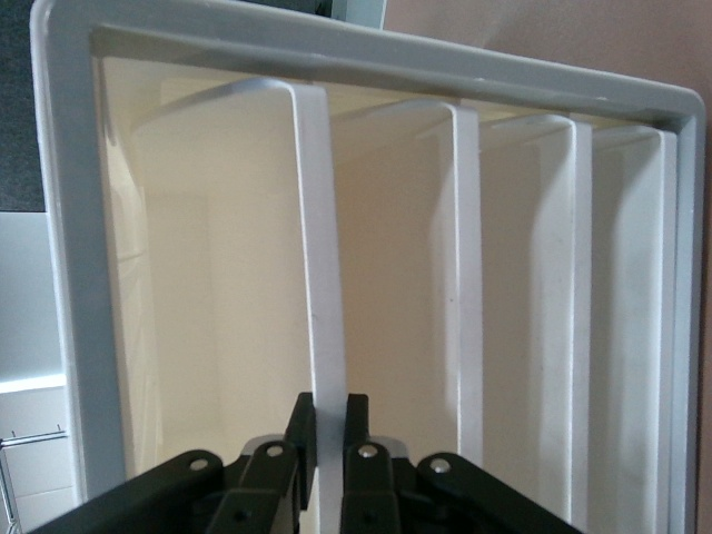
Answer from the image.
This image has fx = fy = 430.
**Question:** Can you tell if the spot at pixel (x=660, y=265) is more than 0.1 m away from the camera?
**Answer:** Yes

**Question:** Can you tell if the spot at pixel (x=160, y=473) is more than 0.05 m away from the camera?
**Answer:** Yes

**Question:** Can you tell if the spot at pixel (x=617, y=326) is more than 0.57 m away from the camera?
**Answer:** No

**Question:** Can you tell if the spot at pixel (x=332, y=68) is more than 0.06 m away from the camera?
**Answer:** Yes

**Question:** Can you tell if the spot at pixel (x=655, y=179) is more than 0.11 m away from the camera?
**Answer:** Yes

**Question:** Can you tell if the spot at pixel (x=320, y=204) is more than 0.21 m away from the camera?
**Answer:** No

